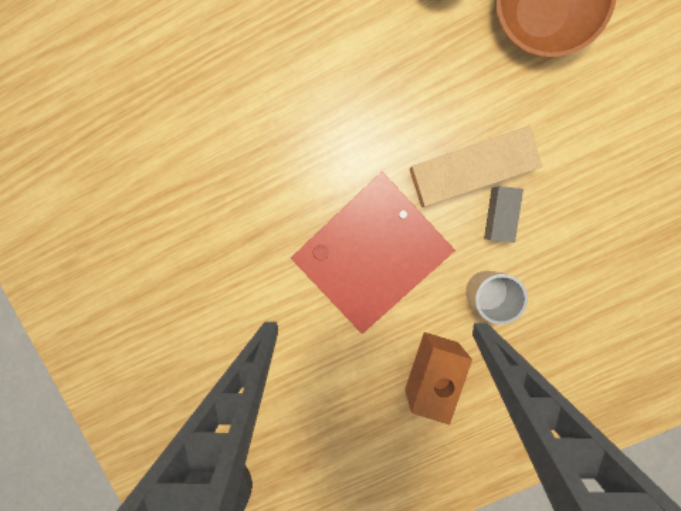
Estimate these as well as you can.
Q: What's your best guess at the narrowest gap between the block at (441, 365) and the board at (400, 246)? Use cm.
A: ~5.0 centimetres
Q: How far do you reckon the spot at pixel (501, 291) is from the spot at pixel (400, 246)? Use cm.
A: ~13.3 centimetres
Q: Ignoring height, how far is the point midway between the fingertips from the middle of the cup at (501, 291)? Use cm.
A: ~16.0 centimetres
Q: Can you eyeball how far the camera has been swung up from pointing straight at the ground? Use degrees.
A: ~6 deg
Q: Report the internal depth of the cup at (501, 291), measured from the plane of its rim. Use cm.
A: ~4.7 centimetres
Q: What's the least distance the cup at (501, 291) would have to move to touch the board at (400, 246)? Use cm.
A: ~3.8 centimetres
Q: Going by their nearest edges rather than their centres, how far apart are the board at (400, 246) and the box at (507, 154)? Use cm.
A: ~0.6 centimetres
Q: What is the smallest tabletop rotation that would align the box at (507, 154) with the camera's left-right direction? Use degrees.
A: ~19 deg
